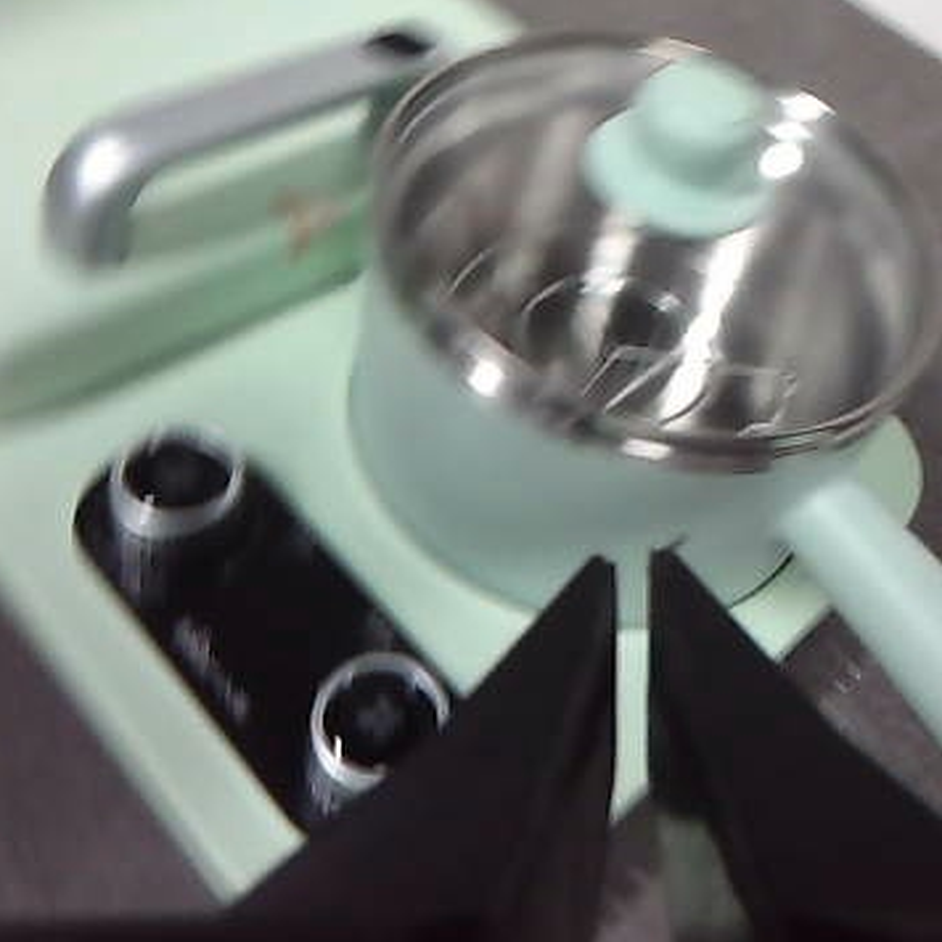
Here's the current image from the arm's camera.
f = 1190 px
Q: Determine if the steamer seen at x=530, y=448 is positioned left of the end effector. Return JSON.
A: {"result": true}
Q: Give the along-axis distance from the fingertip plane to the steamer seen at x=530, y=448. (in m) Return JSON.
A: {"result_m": 0.152}
